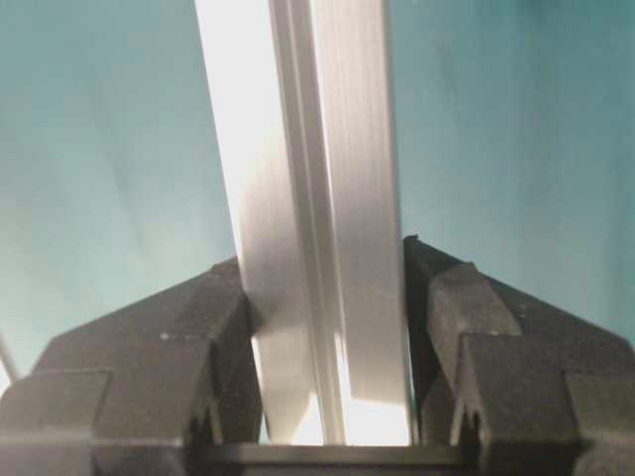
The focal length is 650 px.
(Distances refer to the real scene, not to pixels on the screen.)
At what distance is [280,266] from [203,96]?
0.282 meters

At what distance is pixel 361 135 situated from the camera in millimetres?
105

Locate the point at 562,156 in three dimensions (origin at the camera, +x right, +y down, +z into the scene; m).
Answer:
(0.140, -0.051, 0.362)

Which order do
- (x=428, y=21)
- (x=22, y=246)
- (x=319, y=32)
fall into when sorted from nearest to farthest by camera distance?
(x=319, y=32)
(x=428, y=21)
(x=22, y=246)

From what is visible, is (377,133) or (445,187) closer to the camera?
(377,133)

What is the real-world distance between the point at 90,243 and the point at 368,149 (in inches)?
13.98

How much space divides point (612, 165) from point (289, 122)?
12.18 inches

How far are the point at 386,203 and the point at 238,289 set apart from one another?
0.029 meters

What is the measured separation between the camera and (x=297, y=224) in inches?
4.32

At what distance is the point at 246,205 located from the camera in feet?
0.359

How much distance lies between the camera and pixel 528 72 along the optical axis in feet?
1.135

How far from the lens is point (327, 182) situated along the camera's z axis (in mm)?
109

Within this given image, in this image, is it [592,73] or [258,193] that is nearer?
[258,193]

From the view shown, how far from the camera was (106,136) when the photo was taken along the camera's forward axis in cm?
39.1

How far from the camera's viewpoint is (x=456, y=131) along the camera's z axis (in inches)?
14.35

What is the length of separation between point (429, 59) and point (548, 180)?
9.8 centimetres

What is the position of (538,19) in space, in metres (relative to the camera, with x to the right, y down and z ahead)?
(0.116, -0.118, 0.334)

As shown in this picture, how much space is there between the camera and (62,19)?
36.3cm

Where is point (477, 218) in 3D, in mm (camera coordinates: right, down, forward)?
(98, -17, 385)

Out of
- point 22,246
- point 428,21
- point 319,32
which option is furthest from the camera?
point 22,246

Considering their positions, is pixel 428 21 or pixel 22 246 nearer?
pixel 428 21

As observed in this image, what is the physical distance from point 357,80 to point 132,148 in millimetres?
315

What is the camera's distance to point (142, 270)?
0.428 metres
